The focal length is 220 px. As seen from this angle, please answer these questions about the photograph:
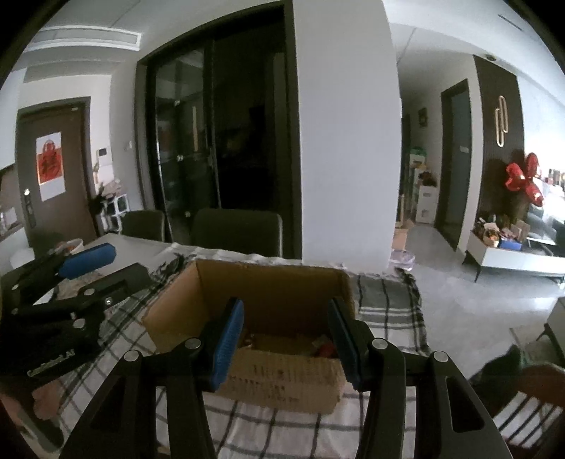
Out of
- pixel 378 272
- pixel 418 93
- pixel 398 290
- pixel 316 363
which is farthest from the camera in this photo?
pixel 418 93

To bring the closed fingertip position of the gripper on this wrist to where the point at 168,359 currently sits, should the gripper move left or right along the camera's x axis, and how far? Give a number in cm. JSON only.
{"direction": "left", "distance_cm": 4.4}

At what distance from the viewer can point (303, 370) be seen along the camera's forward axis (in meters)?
0.170

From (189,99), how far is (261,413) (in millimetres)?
1955

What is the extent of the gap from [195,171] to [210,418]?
176.7cm

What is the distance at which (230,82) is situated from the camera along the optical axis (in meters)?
1.266

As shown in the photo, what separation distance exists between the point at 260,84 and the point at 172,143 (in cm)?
90.7

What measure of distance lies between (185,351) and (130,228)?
43.69 inches

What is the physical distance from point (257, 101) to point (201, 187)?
2.731ft

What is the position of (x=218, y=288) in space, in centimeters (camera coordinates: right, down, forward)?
(-10.9, 7.3, 33.5)

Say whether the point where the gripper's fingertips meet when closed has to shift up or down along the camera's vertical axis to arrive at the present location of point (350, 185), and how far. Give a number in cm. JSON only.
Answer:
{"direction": "up", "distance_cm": 38.1}

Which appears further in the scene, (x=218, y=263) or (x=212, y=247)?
(x=212, y=247)

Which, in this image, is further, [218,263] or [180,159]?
[180,159]

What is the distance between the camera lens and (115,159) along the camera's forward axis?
167.8 cm

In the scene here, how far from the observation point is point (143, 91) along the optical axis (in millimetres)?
1359

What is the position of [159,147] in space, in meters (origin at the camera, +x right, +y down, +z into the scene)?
(-1.162, -0.881, 1.617)

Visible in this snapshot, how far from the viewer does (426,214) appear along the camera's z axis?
2.857 meters

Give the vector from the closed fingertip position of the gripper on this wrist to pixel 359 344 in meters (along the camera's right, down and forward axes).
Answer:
(0.028, 0.004, -0.052)

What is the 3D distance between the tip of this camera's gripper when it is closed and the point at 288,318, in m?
0.224

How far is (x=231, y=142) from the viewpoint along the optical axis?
1.474m

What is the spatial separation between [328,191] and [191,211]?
48.03 inches

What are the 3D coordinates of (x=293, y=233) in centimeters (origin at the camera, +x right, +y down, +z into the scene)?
(5.4, -6.3, 146.9)

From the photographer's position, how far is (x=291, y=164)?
1280 millimetres

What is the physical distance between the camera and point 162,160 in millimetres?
1670

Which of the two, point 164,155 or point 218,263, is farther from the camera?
point 164,155

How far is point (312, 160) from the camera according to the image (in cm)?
122.4

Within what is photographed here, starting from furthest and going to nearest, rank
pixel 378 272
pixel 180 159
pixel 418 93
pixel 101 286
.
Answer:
pixel 418 93
pixel 180 159
pixel 378 272
pixel 101 286
